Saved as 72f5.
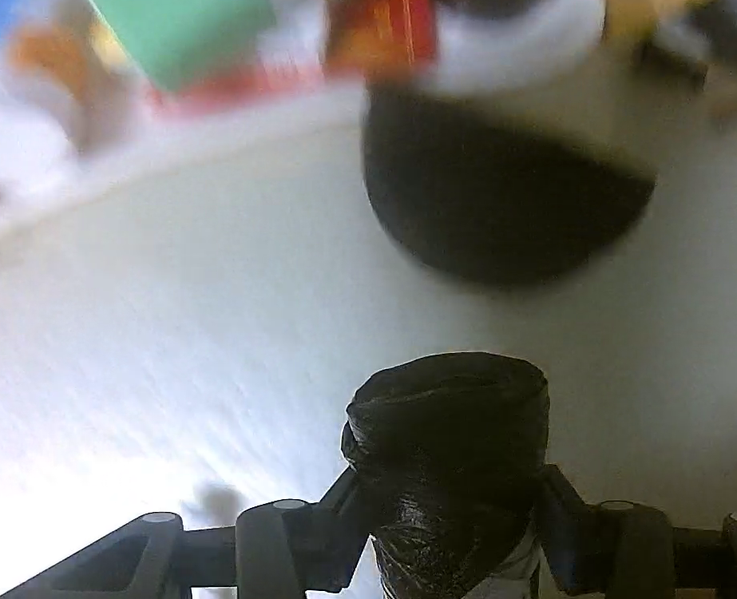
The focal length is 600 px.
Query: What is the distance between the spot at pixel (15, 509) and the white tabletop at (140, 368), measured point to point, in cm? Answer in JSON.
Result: {"estimate_cm": 10.1}
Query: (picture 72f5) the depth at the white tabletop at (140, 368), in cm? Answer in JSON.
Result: {"estimate_cm": 25.2}
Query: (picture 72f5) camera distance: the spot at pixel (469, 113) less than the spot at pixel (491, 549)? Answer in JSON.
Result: {"estimate": false}
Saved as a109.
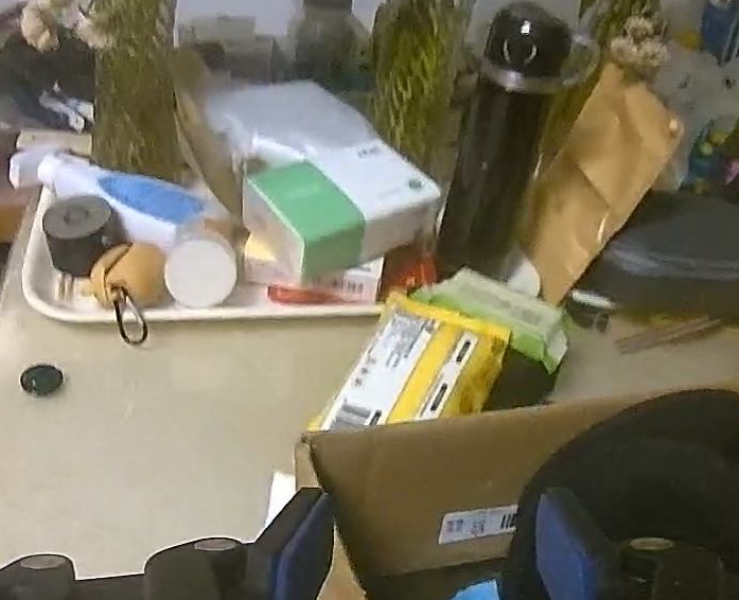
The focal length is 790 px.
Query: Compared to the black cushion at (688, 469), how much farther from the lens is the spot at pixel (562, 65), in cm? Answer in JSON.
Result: {"estimate_cm": 31.2}
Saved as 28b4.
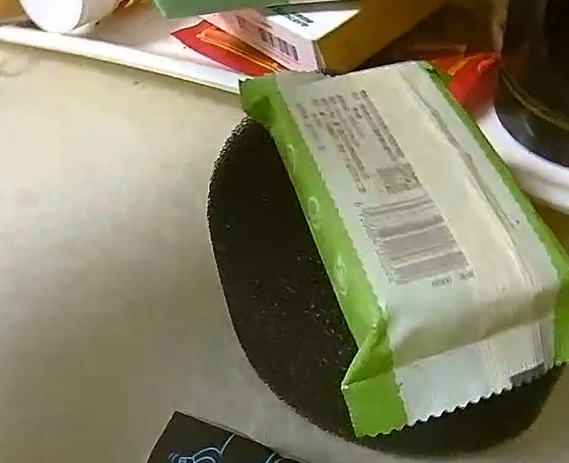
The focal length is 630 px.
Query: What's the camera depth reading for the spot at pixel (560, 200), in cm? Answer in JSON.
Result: {"estimate_cm": 21.1}
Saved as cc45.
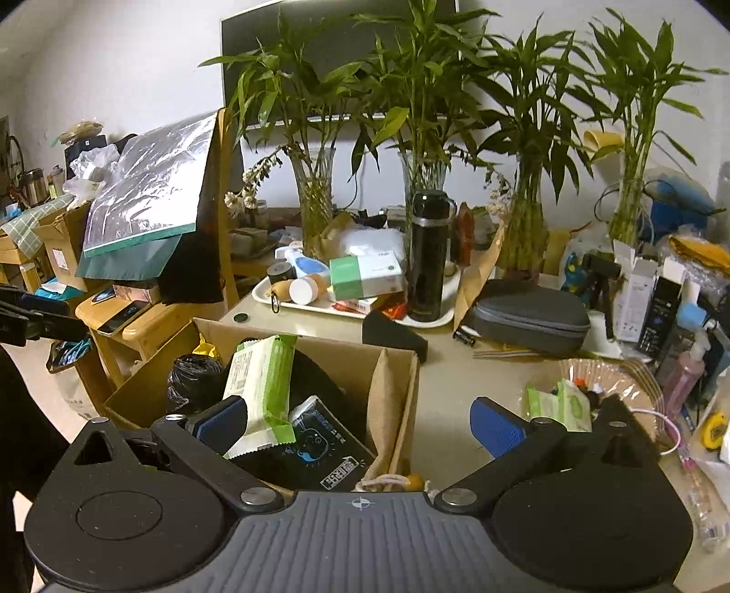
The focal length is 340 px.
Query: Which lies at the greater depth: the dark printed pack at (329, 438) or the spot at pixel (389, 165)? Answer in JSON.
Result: {"estimate": "spot at pixel (389, 165)"}
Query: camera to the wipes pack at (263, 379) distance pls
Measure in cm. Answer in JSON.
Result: {"estimate_cm": 23.8}
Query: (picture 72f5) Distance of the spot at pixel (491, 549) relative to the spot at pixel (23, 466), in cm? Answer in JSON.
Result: {"estimate_cm": 23.4}
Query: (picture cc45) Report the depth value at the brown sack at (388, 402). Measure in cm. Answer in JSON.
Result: {"estimate_cm": 24.7}
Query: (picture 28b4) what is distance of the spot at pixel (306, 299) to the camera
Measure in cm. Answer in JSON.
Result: {"estimate_cm": 16.5}
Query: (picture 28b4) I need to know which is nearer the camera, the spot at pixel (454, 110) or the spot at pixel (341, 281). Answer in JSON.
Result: {"estimate": "spot at pixel (341, 281)"}
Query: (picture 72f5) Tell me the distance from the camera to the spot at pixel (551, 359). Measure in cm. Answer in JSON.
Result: {"estimate_cm": 25.4}
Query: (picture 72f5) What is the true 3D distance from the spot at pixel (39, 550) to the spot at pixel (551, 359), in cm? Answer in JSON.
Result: {"estimate_cm": 26.3}
